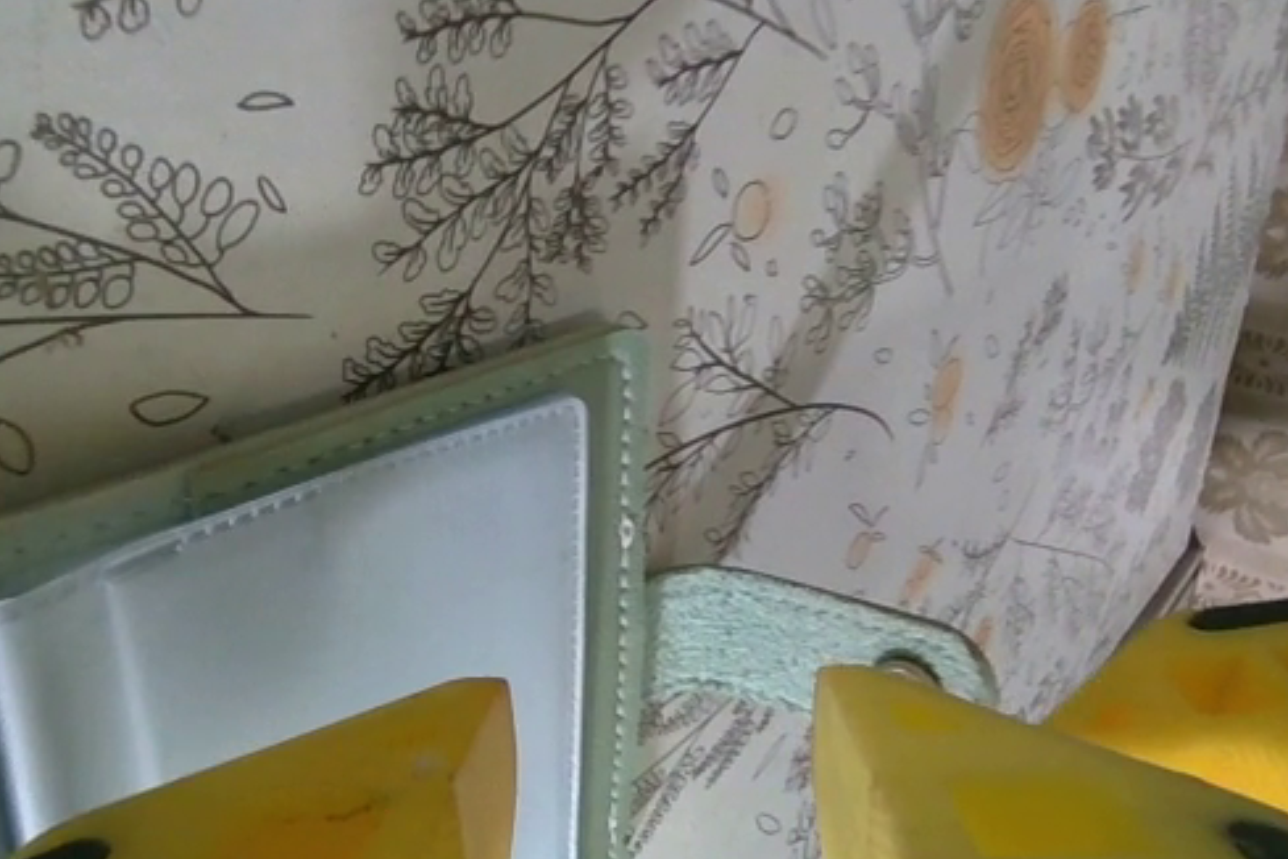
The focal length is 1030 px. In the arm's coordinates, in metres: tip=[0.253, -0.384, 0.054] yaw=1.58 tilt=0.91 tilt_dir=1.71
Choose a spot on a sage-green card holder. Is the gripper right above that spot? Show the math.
Sage-green card holder: pixel (67, 654)
Spot straight below the gripper: (461, 616)
Offset right in the image ≈ -0.038 m
Offset up in the image ≈ 0.016 m, after correcting for the viewing angle (in raw pixels, the point is below the landing spot)
Image right, in the arm's axes = (cos(yaw), sin(yaw)) = (cos(1.58), sin(1.58)) = (-0.009, 1.000)
Image up, in the arm's axes = (-sin(yaw), cos(yaw)) = (-1.000, -0.009)
Move = offset right × image right + offset up × image up = -0.038 × (-0.009, 1.000) + 0.016 × (-1.000, -0.009) = (-0.016, -0.038) m
Target = tip + move = (0.253, -0.384) + (-0.016, -0.038) = (0.237, -0.422) m
Length of the move = √((-0.016)² + (-0.038)²) = 0.041 m
Lined up (within 0.02 m)? 0.041 ≥ 0.02, so no
